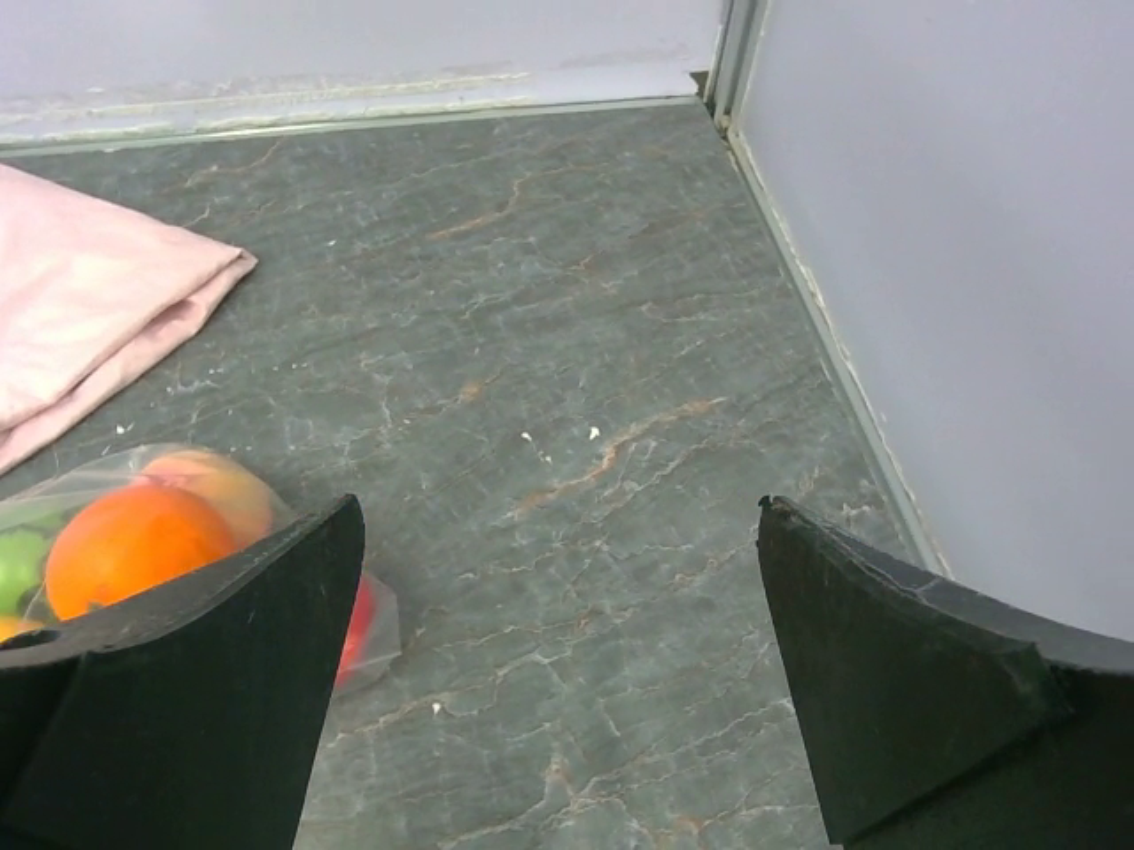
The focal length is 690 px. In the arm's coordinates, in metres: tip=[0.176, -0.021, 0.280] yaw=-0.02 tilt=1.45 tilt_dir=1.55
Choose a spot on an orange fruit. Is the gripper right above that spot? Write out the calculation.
Orange fruit: pixel (144, 535)
Spot straight below the gripper: (562, 723)
Gap right in the picture ≈ -0.185 m
Gap up in the picture ≈ 0.057 m
Picture right, in the arm's axes = (cos(yaw), sin(yaw)) = (cos(-0.02), sin(-0.02)) = (1.000, -0.020)
Picture up, in the arm's axes = (-sin(yaw), cos(yaw)) = (0.020, 1.000)
Move = gap right × picture right + gap up × picture up = -0.185 × (1.000, -0.020) + 0.057 × (0.020, 1.000) = (-0.184, 0.061) m
New position = tip + move = (0.176, -0.021) + (-0.184, 0.061) = (-0.008, 0.040) m
Distance to move = √((-0.184)² + 0.061²) = 0.194 m
Lined up (within 0.02 m)? 0.194 ≥ 0.02, so no
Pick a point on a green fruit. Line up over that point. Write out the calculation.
Green fruit: pixel (25, 548)
Spot straight below the gripper: (562, 723)
Gap right in the picture ≈ -0.270 m
Gap up in the picture ≈ 0.069 m
Picture right, in the arm's axes = (cos(yaw), sin(yaw)) = (cos(-0.02), sin(-0.02)) = (1.000, -0.020)
Picture up, in the arm's axes = (-sin(yaw), cos(yaw)) = (0.020, 1.000)
Move = gap right × picture right + gap up × picture up = -0.270 × (1.000, -0.020) + 0.069 × (0.020, 1.000) = (-0.269, 0.074) m
New position = tip + move = (0.176, -0.021) + (-0.269, 0.074) = (-0.093, 0.053) m
Distance to move = √((-0.269)² + 0.074²) = 0.279 m
Lined up before moving (within 0.02 m)? 0.279 ≥ 0.02, so no
